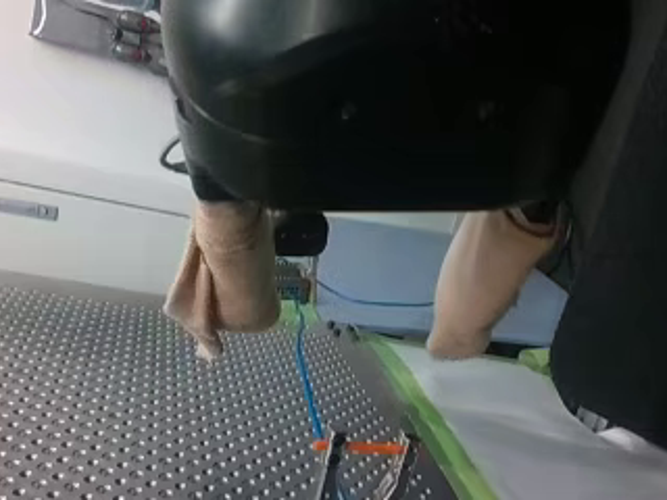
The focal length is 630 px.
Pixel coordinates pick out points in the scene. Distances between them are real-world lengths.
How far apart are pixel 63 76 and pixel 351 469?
1.217 m

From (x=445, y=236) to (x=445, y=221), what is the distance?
23.1 cm

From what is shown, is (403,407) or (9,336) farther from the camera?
(403,407)

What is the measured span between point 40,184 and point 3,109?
298 millimetres

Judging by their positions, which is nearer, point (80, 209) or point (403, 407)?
point (403, 407)

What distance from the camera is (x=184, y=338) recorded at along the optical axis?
0.699m

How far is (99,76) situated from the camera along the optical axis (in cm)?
143.3

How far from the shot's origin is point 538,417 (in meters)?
0.763

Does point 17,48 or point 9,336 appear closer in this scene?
point 9,336

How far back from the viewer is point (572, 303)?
90.2 cm

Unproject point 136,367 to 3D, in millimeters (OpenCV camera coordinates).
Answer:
(-188, 112, 598)

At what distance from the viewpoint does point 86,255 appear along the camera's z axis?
1.215 meters

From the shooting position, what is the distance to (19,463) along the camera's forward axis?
1.361 ft

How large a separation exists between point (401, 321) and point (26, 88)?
0.990 m

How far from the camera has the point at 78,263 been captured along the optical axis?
1212 mm

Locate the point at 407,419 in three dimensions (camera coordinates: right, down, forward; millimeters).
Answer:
(75, 173, 639)

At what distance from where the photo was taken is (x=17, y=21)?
4.407 feet

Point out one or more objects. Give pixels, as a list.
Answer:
- clip [365, 446]
